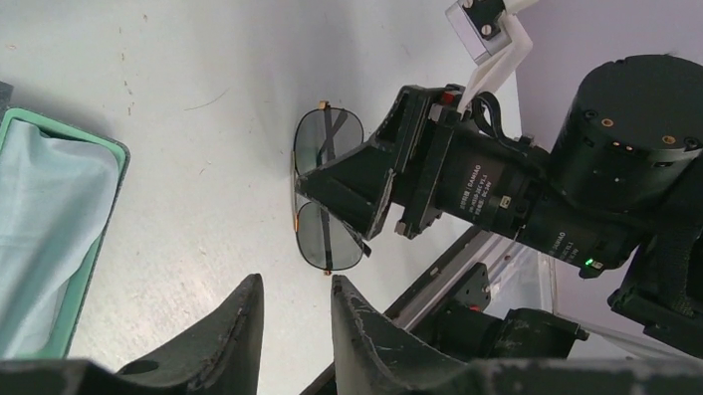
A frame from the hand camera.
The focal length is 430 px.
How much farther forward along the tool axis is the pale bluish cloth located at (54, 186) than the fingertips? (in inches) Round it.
4
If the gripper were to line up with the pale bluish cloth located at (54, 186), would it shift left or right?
left
